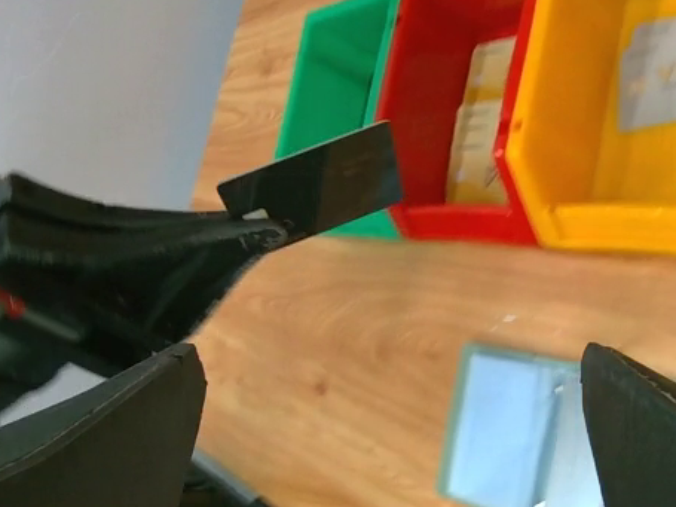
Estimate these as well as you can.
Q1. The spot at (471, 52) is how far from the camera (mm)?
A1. roughly 483 millimetres

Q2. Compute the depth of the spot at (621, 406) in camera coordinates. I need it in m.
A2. roughly 0.116 metres

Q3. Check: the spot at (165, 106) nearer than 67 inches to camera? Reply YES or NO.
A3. YES

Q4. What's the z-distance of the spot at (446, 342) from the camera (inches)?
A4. roughly 17.7 inches

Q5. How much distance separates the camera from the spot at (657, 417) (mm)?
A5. roughly 99 millimetres

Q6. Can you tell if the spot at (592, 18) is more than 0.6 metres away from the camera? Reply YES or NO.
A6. NO

